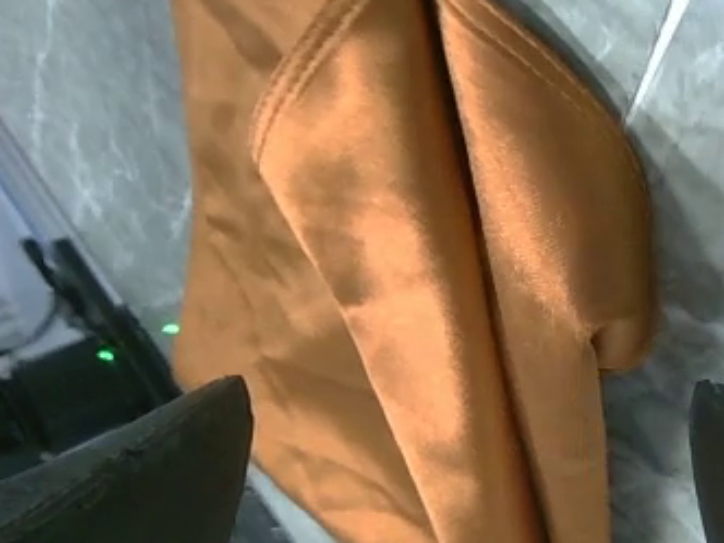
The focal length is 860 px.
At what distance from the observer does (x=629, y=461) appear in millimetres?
209

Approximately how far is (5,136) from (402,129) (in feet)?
1.70

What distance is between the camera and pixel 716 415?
0.12m

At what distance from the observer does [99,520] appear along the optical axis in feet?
0.33

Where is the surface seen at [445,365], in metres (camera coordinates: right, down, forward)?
(0.021, 0.023, 0.213)

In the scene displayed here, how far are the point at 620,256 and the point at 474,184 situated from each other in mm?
38

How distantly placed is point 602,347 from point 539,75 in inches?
2.37

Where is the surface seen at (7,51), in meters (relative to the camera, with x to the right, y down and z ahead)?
(-0.210, -0.132, 0.555)

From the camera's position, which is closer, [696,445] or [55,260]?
[696,445]

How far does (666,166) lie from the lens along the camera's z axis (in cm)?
16.8

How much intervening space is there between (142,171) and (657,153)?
12.29 inches

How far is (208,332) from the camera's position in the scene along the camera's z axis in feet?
1.28

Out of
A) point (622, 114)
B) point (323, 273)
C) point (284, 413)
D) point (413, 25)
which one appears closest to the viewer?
point (622, 114)

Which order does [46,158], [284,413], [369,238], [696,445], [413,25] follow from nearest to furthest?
[696,445]
[413,25]
[369,238]
[284,413]
[46,158]

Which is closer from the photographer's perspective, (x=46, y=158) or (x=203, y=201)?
(x=203, y=201)

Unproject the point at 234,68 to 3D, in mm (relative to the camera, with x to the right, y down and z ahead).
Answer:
(-42, -69, 305)

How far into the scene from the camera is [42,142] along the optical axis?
56.8cm

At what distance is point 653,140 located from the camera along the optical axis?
16.9 centimetres

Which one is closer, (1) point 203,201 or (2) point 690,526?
(2) point 690,526

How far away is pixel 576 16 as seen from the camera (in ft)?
0.57

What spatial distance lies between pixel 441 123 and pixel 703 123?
63 mm

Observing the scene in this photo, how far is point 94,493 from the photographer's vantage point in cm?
10.0

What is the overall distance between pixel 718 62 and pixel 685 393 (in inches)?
2.96
